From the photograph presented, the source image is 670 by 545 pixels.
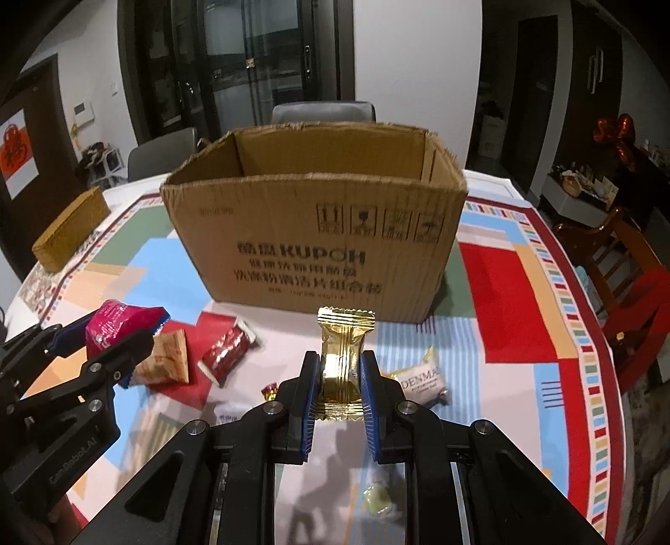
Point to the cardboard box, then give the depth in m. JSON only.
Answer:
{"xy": [318, 234], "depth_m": 0.175}

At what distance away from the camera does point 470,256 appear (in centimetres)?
31.3

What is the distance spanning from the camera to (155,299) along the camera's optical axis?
27.9 centimetres

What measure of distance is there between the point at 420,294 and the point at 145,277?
372mm

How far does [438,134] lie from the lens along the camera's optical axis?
3.448 feet

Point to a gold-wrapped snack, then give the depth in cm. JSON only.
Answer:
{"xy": [341, 356], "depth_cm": 11.8}

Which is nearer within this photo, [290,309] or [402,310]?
[402,310]

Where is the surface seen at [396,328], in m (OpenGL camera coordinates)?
(0.055, -0.039, -0.243)

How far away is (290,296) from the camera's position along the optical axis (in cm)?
23.7

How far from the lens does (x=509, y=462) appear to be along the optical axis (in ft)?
0.151

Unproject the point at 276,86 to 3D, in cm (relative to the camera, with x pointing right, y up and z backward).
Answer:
(-34.2, 111.0, -107.1)

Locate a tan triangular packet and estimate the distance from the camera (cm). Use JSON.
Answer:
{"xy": [167, 360], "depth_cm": 20.0}

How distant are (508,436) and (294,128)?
0.372 metres

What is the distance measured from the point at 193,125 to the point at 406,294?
1871 millimetres

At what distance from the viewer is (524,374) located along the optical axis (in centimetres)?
19.8

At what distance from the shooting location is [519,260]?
1.003 ft

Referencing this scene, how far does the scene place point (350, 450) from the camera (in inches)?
6.75

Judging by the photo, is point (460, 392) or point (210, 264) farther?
point (210, 264)

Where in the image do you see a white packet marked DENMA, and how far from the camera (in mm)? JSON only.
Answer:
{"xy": [421, 379], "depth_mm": 181}

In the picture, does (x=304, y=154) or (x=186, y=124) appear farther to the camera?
(x=186, y=124)

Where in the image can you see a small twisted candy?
[270,390]

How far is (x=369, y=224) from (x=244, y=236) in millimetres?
96

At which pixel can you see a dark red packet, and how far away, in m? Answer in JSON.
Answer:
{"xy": [228, 350], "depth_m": 0.215}
